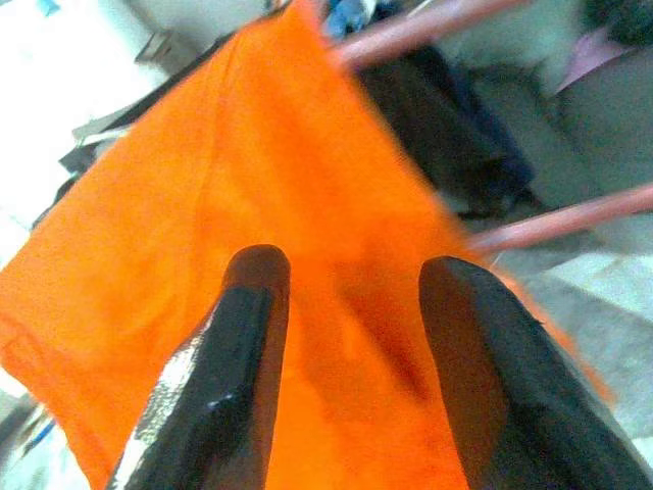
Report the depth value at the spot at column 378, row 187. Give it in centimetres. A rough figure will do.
around 13 centimetres
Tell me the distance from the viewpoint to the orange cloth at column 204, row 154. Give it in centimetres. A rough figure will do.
around 14 centimetres
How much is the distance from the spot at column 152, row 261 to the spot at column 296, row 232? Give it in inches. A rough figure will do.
around 2 inches
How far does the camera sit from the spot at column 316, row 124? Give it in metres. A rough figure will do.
around 0.13 metres
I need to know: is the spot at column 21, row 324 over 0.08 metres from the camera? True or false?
true
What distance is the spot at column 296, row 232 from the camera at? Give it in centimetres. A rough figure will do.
around 13 centimetres
